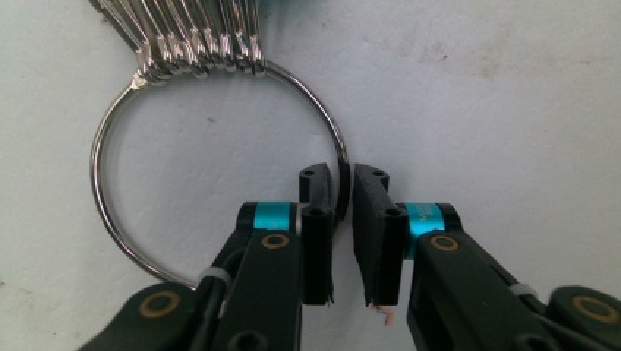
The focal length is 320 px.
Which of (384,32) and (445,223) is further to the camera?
(384,32)

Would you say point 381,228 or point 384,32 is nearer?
point 381,228

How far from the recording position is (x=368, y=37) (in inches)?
3.78

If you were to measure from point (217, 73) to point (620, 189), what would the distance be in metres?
0.14

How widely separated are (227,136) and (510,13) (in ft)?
0.31

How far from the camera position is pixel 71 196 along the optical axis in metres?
0.11

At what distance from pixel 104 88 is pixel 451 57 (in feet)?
0.36

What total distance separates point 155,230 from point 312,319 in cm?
6.8

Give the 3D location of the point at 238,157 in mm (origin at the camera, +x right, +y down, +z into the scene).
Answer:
(-25, -6, 108)

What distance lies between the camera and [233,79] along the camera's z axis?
0.10m

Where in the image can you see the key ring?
[103, 182]

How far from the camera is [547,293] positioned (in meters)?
0.12

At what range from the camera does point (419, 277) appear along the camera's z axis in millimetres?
66

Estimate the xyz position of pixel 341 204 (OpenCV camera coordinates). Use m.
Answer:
(0.010, 0.009, 0.099)

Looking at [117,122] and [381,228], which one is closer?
[381,228]

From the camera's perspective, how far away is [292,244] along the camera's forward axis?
6.5 cm

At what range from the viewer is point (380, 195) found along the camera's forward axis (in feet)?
0.25

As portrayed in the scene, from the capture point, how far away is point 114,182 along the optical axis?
4.40 inches
